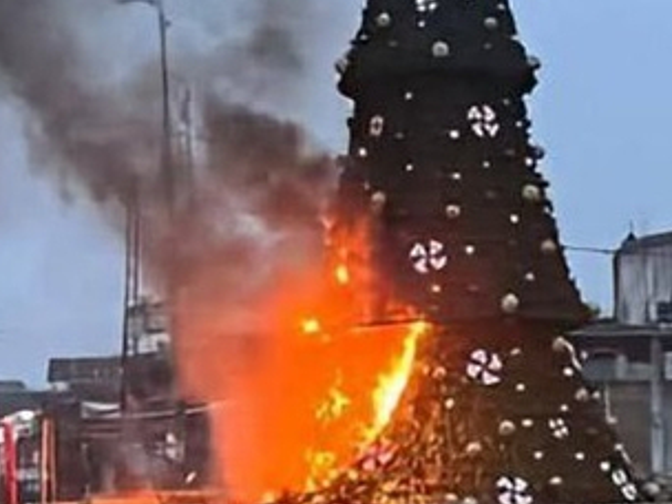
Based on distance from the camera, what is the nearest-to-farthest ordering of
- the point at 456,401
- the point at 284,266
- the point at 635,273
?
the point at 456,401
the point at 284,266
the point at 635,273

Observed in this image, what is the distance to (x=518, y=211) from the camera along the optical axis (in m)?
19.8

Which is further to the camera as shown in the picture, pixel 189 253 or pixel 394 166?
pixel 189 253

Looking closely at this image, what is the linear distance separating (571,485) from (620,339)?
33452mm

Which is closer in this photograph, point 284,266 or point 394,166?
point 394,166

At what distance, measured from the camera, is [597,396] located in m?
20.6

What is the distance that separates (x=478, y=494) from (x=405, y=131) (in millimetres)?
3486

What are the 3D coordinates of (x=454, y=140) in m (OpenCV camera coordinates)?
(1.07, -1.01, 19.70)

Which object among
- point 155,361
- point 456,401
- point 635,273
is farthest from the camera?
point 635,273

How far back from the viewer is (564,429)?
19203mm

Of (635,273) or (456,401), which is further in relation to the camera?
(635,273)

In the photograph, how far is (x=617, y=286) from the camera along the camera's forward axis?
191 feet

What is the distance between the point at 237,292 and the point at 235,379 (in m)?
1.60

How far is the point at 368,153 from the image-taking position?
20.1 meters

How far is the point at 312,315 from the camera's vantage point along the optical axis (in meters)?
20.8

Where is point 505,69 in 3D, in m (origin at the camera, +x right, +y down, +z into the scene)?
(1.53, -1.66, 19.81)

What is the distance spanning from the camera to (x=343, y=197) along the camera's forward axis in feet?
67.0

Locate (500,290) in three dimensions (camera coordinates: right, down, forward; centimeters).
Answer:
(146, 34, 1935)

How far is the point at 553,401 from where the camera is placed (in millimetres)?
19356

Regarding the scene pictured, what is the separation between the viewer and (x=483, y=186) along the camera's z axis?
19.7 meters

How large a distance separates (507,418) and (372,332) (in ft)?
5.36

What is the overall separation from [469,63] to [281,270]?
463 centimetres

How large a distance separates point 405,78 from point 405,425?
316 cm
